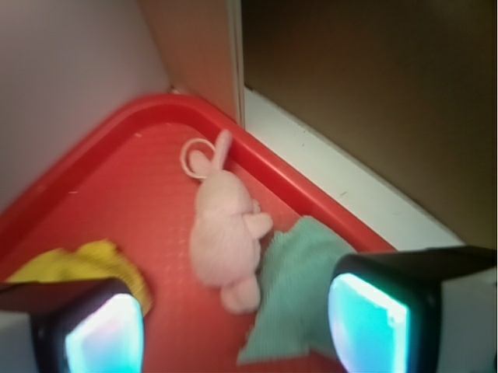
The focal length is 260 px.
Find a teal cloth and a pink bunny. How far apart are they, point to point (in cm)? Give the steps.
Teal cloth: at (299, 292), depth ≈ 14.1 cm
Pink bunny: at (226, 228), depth ≈ 13.8 cm
Offset across the image ≈ 5.4 cm
Depth offset = 14.1 - 13.8 = 0.3 cm
Distance = √(offset across the image² + depth offset²) = √(5.4² + 0.3²) = 5.4 cm
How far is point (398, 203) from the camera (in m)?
0.174
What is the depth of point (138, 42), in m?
0.175
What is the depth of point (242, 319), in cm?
15.2
